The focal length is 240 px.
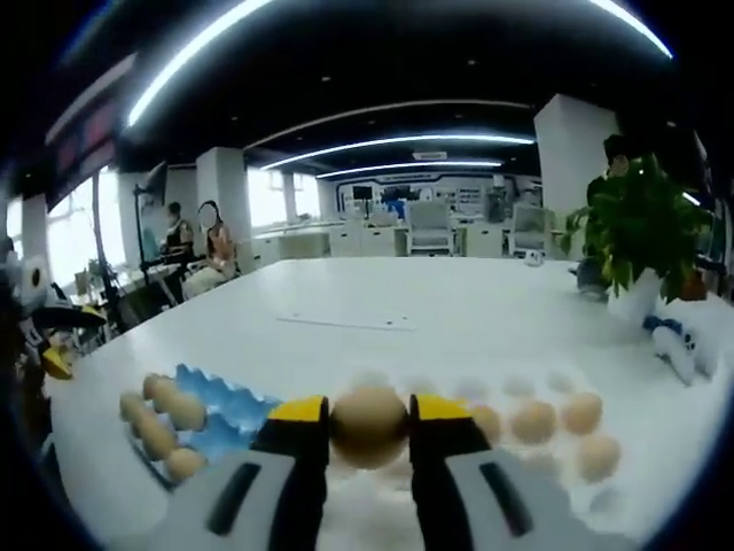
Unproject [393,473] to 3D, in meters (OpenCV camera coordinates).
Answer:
(0.017, 0.135, 0.132)

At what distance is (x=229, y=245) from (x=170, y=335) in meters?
1.851

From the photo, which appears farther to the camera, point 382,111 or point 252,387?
point 382,111

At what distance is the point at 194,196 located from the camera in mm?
3702

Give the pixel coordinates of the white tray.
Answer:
[564, 472]

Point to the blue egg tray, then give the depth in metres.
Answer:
(218, 416), 0.173 metres

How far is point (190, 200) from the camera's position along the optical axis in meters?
3.641

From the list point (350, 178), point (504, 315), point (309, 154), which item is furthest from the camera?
point (350, 178)

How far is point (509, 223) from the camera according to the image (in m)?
2.434

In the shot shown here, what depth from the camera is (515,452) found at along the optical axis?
0.122m

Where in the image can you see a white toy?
(678,349)

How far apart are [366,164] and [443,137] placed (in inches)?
87.44

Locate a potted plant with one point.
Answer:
(638,235)

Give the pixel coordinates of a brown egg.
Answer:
(369, 423)

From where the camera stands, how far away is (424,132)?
3.943m

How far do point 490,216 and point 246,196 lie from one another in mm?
4258

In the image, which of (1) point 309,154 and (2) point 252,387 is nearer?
(2) point 252,387

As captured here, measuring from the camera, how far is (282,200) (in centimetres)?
567.3

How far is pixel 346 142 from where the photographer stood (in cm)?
439.8

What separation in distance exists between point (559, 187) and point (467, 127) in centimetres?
243.4

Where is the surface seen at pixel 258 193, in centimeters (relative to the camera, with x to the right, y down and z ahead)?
(-263.2, -212.4, 497.3)

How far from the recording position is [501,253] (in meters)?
2.226
